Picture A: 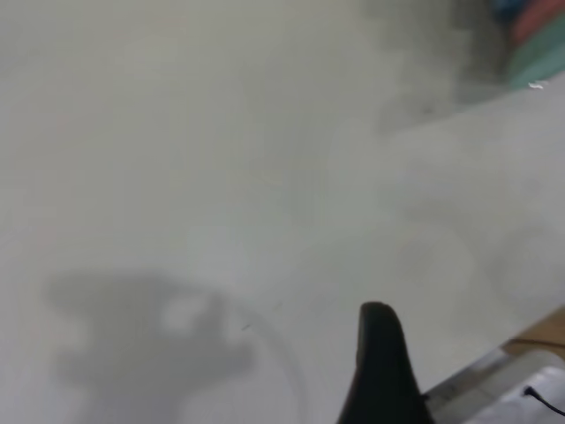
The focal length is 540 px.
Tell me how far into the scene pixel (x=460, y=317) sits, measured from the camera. ~532 mm.
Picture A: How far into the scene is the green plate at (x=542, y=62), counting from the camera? ~541 mm.
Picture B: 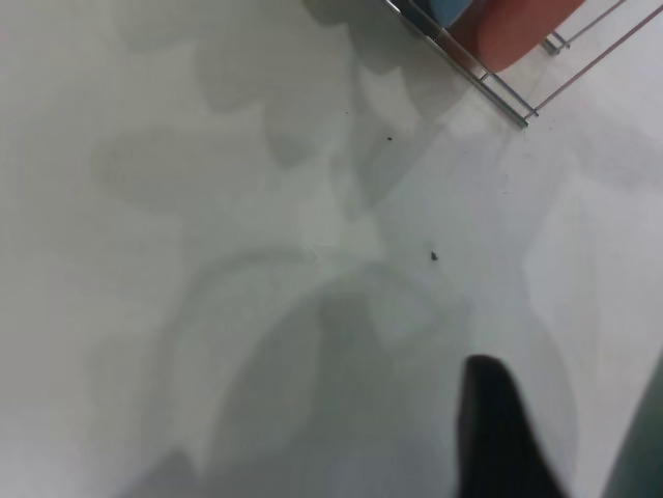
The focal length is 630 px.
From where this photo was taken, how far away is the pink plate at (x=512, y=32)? ~321 mm.
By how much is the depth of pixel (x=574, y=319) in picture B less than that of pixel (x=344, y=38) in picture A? 189 mm.
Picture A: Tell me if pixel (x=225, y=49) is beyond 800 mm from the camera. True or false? False.
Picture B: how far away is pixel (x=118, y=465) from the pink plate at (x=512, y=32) ~265 mm.
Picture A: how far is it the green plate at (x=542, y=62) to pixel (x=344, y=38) ~198 mm.
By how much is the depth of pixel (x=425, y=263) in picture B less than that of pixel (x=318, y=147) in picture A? 212 mm.
